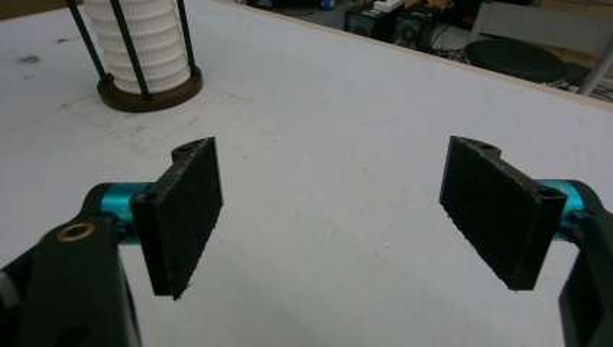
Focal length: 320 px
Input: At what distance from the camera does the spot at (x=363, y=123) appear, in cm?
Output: approx. 31.0 cm
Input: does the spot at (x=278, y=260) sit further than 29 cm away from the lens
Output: nope
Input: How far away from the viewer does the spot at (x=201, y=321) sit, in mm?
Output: approx. 166 mm
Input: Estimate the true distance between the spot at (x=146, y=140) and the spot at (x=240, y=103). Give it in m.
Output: approx. 0.101 m
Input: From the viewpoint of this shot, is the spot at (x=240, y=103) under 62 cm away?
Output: yep
